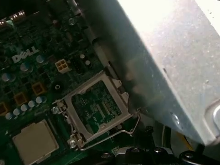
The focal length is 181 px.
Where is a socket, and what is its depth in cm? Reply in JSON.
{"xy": [96, 107], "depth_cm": 17.9}
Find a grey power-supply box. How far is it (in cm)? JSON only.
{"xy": [200, 46], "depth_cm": 4.8}
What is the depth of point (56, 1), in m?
0.17
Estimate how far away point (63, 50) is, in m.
0.19
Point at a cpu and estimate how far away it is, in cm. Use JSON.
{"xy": [34, 142], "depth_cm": 16.3}
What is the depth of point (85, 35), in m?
0.19
